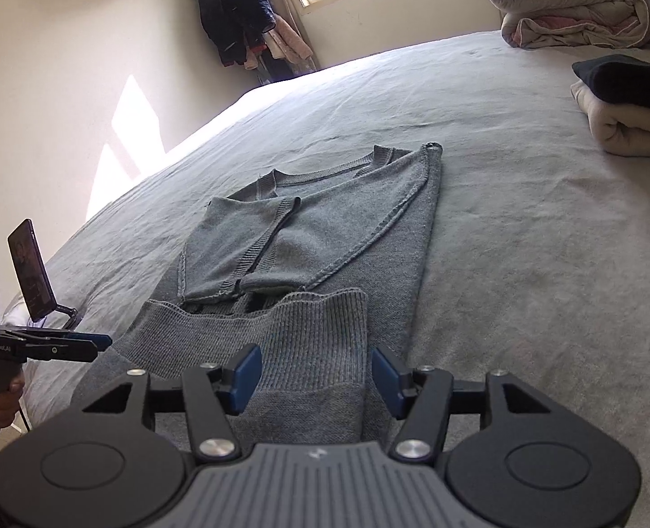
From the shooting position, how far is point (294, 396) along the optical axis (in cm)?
14.6

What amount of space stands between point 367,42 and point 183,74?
129.7 centimetres

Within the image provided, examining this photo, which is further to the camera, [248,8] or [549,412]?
[248,8]

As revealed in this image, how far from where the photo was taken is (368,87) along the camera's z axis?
2.402ft

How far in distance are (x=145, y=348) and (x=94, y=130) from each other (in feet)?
5.95

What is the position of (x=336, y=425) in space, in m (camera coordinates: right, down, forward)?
(0.005, 0.068, 0.130)

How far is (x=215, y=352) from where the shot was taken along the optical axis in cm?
19.6

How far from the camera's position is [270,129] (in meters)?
0.77

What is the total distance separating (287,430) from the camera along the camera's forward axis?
13.4 centimetres

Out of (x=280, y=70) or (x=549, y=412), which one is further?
(x=280, y=70)

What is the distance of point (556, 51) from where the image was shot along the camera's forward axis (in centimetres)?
51.3

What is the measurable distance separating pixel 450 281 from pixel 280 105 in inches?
39.41

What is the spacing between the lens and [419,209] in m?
0.26

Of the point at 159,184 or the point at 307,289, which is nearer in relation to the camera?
the point at 307,289

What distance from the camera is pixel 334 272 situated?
23.9cm

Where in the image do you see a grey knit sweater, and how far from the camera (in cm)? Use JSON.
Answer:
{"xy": [339, 224], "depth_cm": 28.9}

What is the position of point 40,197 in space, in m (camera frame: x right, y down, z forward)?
(-1.397, -0.338, 1.179)

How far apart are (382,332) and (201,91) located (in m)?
2.38
